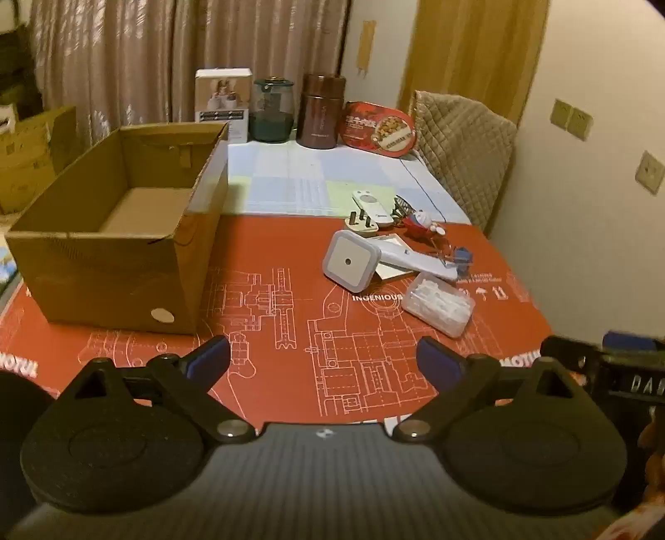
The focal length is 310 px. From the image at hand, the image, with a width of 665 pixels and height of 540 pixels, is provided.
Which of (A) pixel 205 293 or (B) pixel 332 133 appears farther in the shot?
(B) pixel 332 133

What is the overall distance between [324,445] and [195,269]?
0.293 m

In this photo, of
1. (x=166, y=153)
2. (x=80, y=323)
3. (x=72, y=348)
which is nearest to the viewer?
(x=72, y=348)

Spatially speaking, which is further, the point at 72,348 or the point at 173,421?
the point at 72,348

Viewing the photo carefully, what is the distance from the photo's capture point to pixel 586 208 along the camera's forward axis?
676 mm

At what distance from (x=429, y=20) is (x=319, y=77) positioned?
1.327ft

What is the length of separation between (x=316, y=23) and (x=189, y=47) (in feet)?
2.189

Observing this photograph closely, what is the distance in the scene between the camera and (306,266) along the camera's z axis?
0.422m

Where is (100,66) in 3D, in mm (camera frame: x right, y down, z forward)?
(-1227, -1080, 1093)

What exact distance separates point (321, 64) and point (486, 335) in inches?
62.95

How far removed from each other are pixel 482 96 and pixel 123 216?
1.065 m

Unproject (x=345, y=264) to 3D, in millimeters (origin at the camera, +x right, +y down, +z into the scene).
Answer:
(26, 1, 387)

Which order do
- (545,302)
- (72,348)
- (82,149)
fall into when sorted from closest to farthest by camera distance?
(72,348)
(545,302)
(82,149)

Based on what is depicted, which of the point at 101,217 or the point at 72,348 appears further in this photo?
the point at 101,217

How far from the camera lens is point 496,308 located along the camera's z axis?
400 millimetres

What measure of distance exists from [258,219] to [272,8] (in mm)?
1388

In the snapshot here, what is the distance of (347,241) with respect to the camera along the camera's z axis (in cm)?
38.1

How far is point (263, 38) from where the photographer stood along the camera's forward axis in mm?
1248

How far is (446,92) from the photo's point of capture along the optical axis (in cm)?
81.0

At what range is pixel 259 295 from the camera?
36.9cm

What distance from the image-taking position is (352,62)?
122.0cm

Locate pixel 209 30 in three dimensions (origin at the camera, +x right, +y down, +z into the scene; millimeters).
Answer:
(-573, -1159, 1140)

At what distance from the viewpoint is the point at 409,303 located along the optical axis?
0.370 metres
